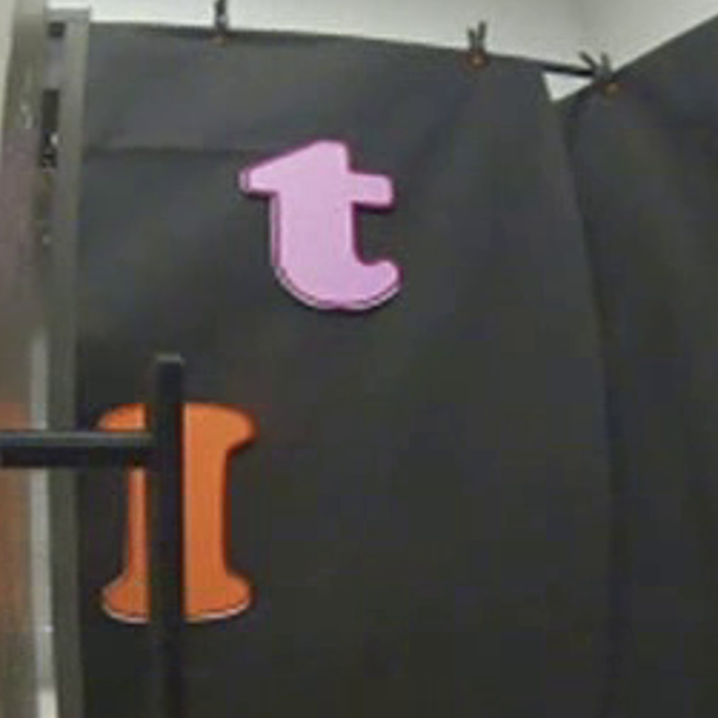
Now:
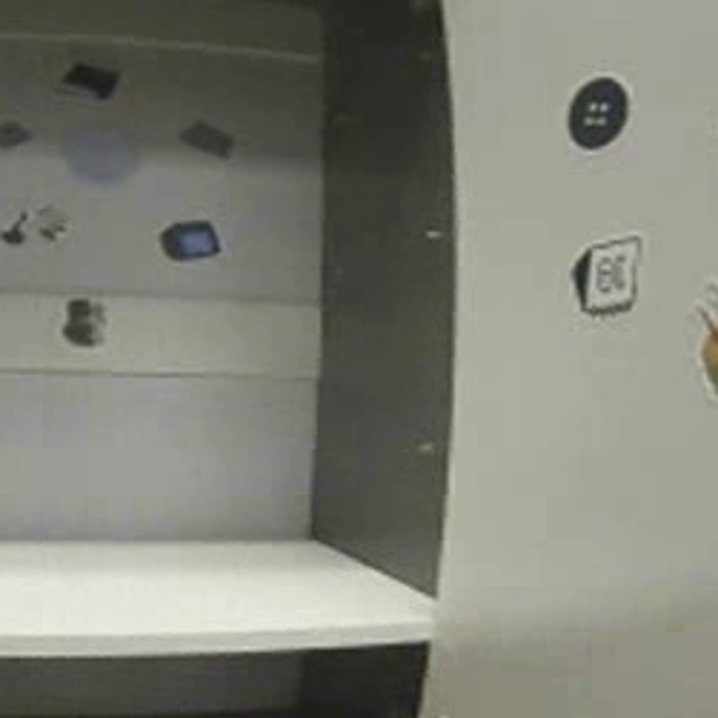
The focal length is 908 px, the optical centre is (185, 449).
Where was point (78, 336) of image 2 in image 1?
out of view
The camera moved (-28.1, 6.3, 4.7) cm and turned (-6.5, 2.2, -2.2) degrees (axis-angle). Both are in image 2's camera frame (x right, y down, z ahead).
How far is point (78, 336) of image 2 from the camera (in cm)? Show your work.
Match in image 1: out of view, so can't triangulate
Depth ≈ 77.5 cm
